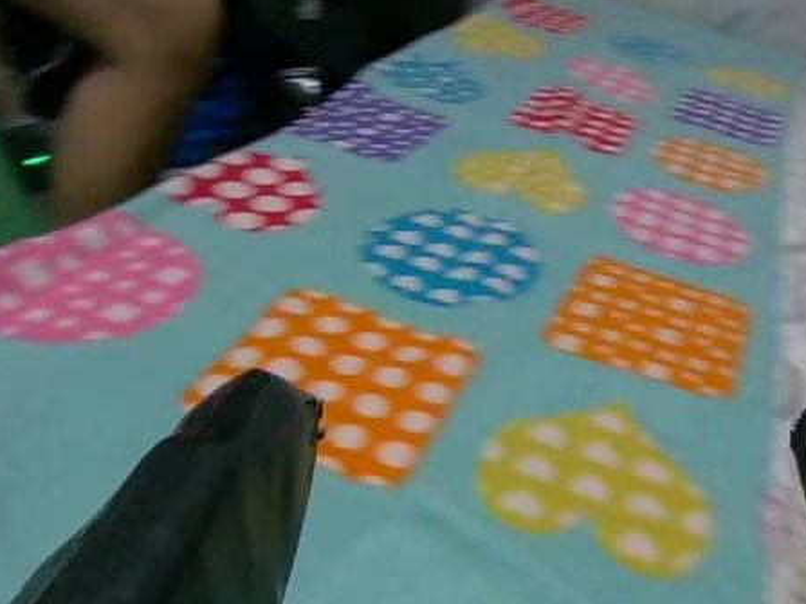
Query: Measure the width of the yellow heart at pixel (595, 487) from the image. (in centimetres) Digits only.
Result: 12.6
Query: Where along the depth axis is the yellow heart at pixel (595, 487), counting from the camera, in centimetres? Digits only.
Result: 40.1
